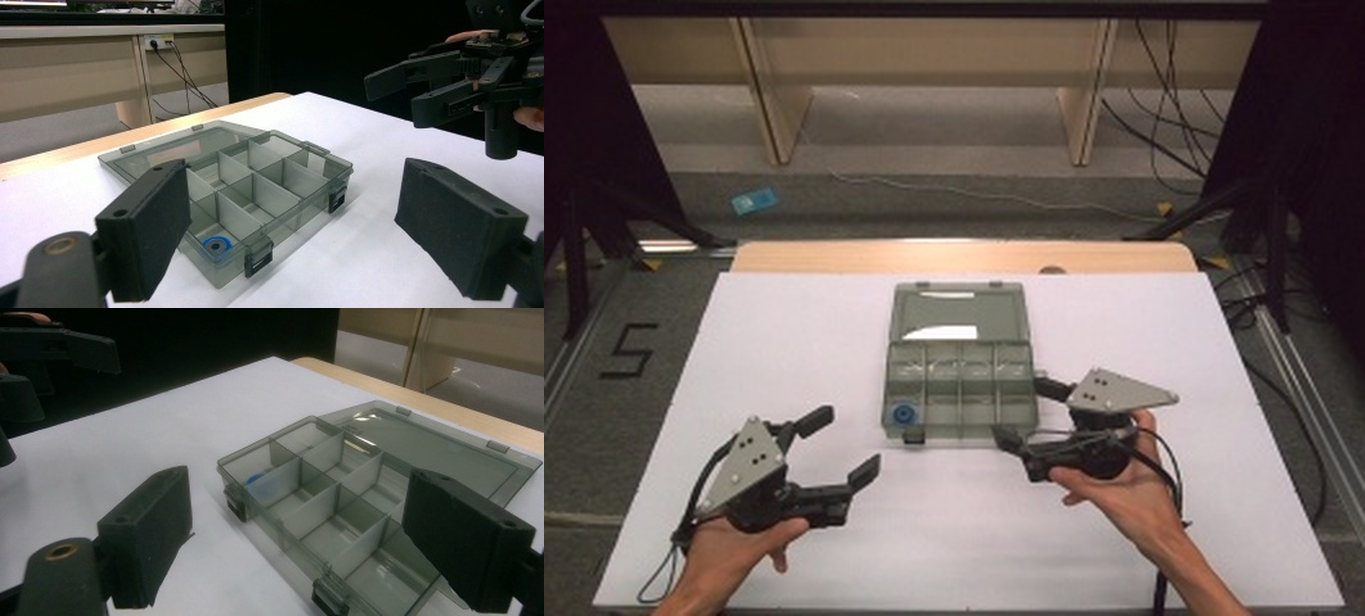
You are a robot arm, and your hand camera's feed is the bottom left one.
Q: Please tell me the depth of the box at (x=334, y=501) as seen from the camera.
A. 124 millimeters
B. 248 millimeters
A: B
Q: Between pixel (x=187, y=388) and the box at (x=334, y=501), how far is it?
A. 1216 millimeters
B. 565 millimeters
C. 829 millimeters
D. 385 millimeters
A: D
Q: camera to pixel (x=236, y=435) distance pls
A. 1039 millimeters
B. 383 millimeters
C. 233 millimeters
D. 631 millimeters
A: B
